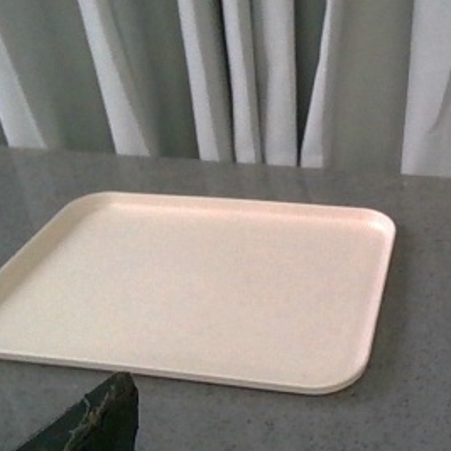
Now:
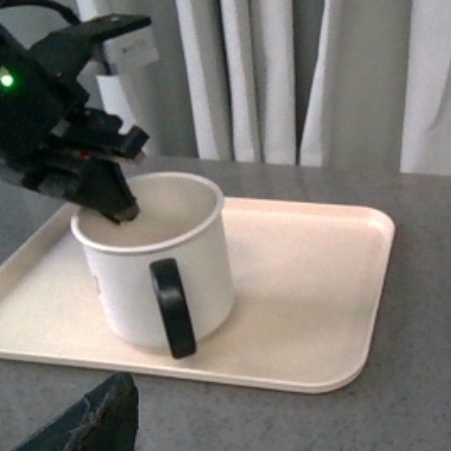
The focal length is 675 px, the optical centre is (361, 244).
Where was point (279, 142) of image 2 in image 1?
[280, 144]
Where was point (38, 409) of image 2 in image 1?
[39, 410]
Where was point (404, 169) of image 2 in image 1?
[405, 171]
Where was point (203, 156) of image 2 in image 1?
[204, 157]
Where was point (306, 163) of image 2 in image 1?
[307, 164]
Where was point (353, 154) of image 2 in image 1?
[354, 155]
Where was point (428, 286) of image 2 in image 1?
[429, 287]
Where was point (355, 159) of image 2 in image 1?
[356, 161]
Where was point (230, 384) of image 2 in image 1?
[232, 385]
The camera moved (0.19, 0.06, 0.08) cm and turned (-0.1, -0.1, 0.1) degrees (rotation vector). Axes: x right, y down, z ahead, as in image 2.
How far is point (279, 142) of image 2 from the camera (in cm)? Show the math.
Match in image 1: (280, 144)
Lens distortion: small
Corrected for the turn = (280, 144) rotated by (0.1, 0.1, -0.1) degrees = (281, 143)
Parallax in x = 281 - 279 = 2 px, too small to triangulate
Depth ≈ 70.4 cm
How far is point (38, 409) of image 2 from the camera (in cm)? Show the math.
Match in image 1: (39, 410)
Lens distortion: small
Corrected for the turn = (39, 410) rotated by (0.1, 0.1, -0.1) degrees = (41, 409)
Parallax in x = 41 - 38 = 3 px, too small to triangulate
Depth ≈ 42.4 cm
